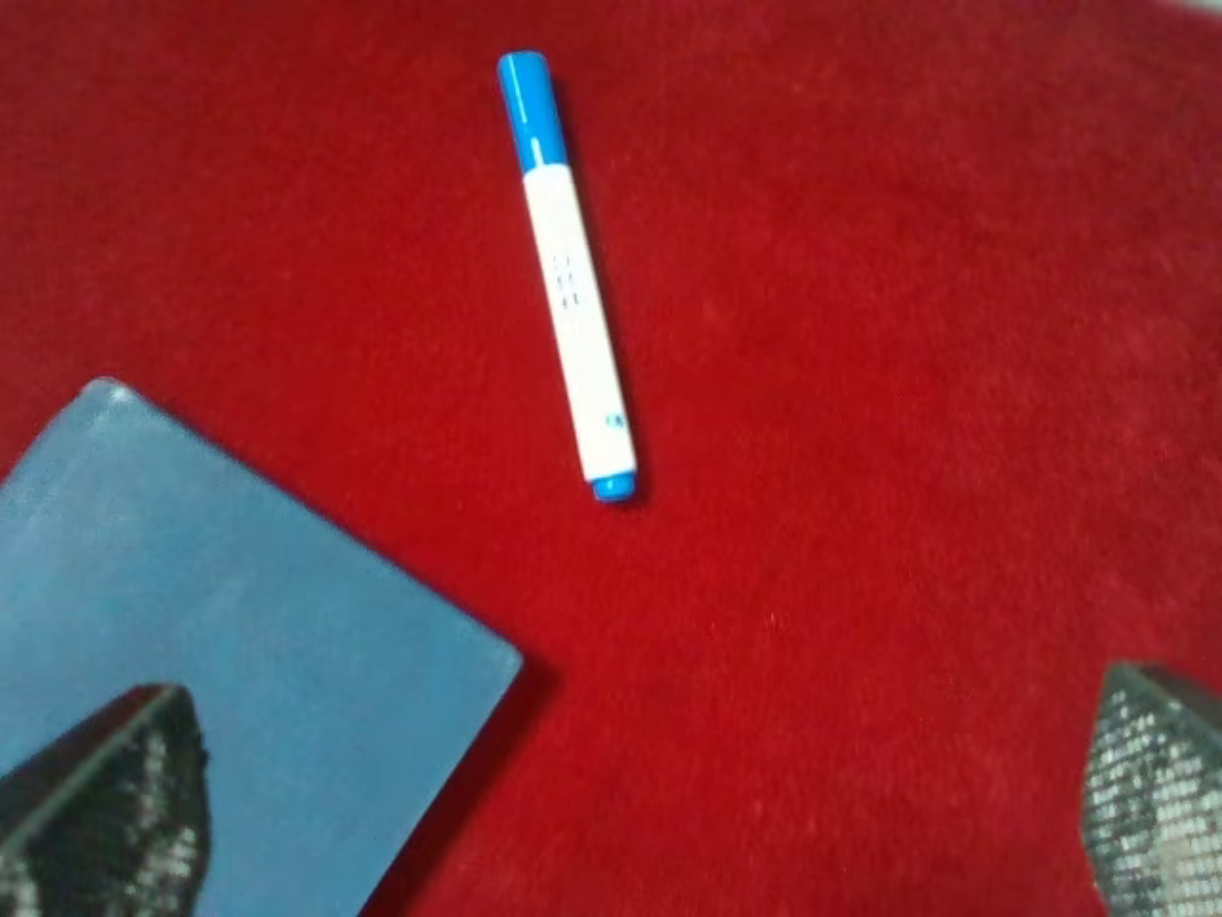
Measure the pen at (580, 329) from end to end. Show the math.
Physical size ≈ 14.6 cm
Opposite edges: (522, 52), (616, 499)
Apparent size = sqrt((616 - 522)^2 + (499 - 52)^2) = 457 px
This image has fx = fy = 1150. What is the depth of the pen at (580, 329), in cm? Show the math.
Depth = focal length * physical size / apparent size = 1150 * 14.6 / 457 = 36.7 cm
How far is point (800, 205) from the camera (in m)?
0.392
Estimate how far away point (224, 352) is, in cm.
36.3
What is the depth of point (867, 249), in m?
0.393
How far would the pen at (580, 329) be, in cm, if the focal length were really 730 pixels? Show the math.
Depth = focal length * physical size / apparent size = 730 * 14.6 / 457 = 23.3 cm
